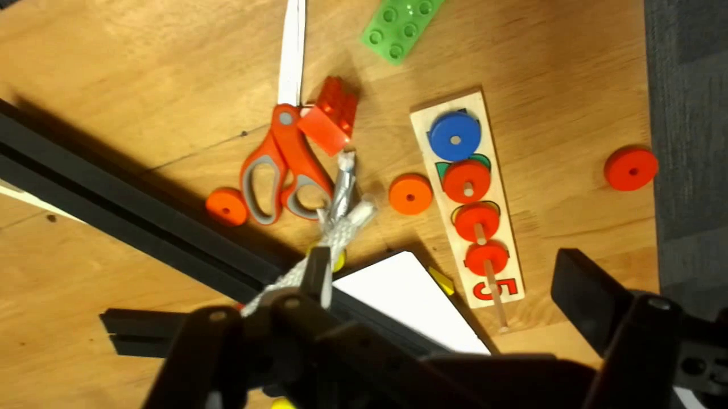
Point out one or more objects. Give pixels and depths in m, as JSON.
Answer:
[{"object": "green brick", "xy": [398, 29], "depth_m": 0.271}, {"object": "pale wooden rack", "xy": [420, 124], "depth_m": 0.321}, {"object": "orange disc", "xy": [422, 196], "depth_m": 0.349}, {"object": "red brick", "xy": [327, 131], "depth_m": 0.266}, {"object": "white board", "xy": [404, 306], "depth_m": 0.406}, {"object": "red-orange disc", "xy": [620, 171], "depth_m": 0.330}]

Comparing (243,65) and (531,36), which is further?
(243,65)

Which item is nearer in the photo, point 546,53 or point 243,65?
point 546,53

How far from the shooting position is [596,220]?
36.8cm

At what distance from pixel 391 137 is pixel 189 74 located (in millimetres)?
162

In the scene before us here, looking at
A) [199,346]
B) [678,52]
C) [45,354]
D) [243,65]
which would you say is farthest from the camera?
[678,52]

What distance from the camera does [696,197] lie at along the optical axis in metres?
1.328

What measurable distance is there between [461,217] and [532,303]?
0.141 meters

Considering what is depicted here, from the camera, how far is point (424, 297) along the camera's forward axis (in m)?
0.398

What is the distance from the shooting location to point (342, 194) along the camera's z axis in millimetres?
340

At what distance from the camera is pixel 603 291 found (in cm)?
12.7

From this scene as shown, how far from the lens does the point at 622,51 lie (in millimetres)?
288

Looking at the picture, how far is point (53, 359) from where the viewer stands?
0.534 metres

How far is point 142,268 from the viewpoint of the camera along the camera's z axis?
0.436 meters

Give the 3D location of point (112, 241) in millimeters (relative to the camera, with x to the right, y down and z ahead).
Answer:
(-254, 35, 418)

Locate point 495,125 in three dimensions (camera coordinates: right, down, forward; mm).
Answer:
(100, -63, 323)

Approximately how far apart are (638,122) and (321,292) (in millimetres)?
305

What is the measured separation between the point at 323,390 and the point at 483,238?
28.4 cm
